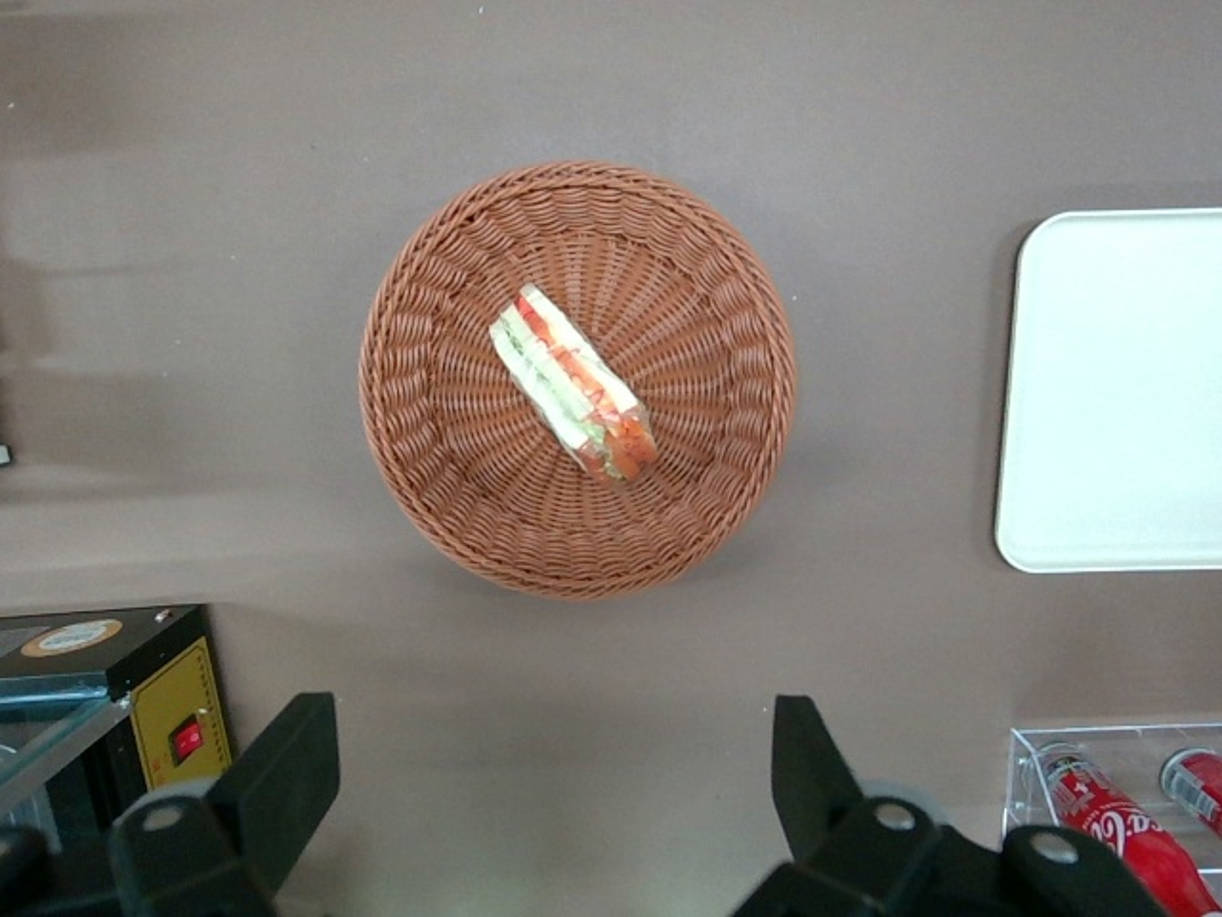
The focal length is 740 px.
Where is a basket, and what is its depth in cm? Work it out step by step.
Pixel: (451, 507)
Endpoints: (428, 220), (724, 537)
Size in pixels = sqrt((724 - 428)^2 + (537 - 220)^2) = 434 px
Physical size: about 28.7 cm
Depth = focal length * physical size / size in pixels = 740 * 28.7 / 434 = 48.9 cm
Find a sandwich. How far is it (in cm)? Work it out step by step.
Pixel: (571, 383)
Endpoints: (542, 413), (603, 361)
Size in pixels = sqrt((603 - 542)^2 + (413 - 361)^2) = 80 px
Physical size: about 4.8 cm
Depth = focal length * physical size / size in pixels = 740 * 4.8 / 80 = 44.4 cm
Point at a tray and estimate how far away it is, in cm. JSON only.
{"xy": [1119, 394], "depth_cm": 54.3}
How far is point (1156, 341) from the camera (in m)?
0.53
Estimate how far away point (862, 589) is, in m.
0.58
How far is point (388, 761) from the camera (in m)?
0.62
